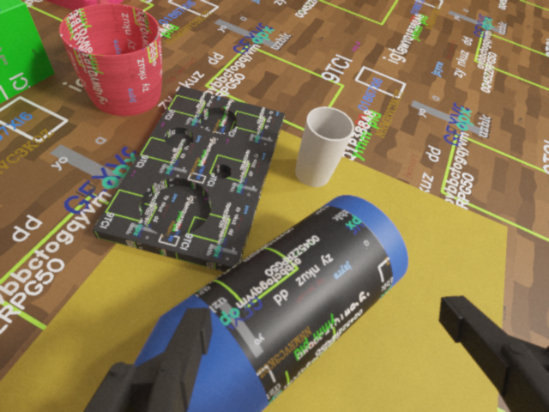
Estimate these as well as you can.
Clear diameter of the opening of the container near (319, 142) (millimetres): 32 millimeters
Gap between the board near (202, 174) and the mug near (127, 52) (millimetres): 13 millimeters
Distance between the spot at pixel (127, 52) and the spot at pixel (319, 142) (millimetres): 203 millimeters
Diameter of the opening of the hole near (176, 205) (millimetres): 49 millimeters
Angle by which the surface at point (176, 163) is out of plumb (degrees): 90 degrees
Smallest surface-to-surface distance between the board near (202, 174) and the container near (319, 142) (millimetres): 20 millimeters
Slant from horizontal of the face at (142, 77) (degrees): 86 degrees
